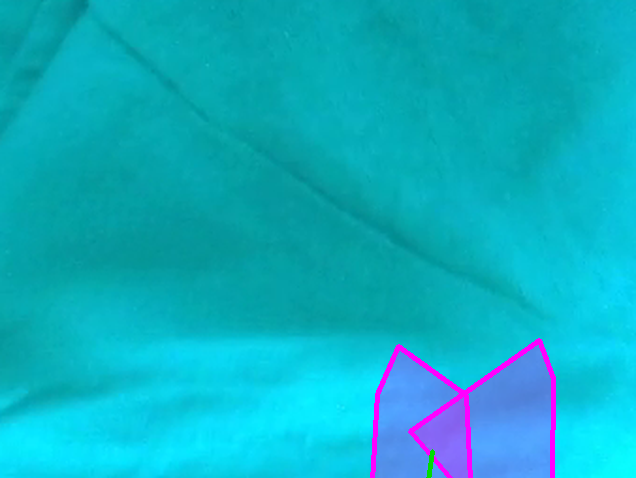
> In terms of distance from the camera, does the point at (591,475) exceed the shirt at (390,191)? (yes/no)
yes
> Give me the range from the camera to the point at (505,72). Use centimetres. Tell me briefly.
Its depth is about 10.4 centimetres.
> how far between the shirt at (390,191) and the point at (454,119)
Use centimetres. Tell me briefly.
The distance is about 1.3 centimetres.
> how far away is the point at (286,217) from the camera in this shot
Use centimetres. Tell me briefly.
10.7 centimetres.
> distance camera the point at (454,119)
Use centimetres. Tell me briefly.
The camera is 10.5 centimetres from the point at (454,119).
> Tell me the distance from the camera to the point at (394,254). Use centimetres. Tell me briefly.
Close to 11.0 centimetres.
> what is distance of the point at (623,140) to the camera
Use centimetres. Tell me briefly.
I'd estimate 10.9 centimetres.
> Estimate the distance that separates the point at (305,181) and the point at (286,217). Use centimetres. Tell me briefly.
I'd say 0.6 centimetres.
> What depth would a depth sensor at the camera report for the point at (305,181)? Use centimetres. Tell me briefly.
10.5 centimetres, roughly.
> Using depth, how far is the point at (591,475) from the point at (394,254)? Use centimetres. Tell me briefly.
About 5.4 centimetres, straight-line.
